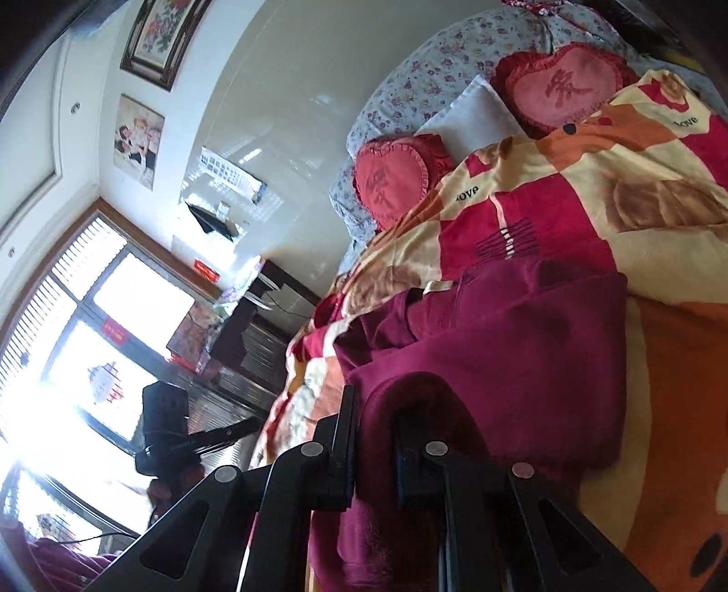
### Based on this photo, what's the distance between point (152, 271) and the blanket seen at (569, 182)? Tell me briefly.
Roughly 3034 mm in a straight line.

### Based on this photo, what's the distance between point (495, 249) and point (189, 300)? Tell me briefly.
Roughly 2704 mm in a straight line.

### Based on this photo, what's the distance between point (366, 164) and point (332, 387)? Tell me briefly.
Roughly 714 mm in a straight line.

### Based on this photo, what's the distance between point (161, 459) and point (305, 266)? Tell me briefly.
Roughly 1863 mm in a straight line.

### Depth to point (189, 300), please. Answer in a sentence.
The camera is 2306 mm from point (189, 300).

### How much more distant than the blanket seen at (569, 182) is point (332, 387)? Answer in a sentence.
It's 242 mm deeper.

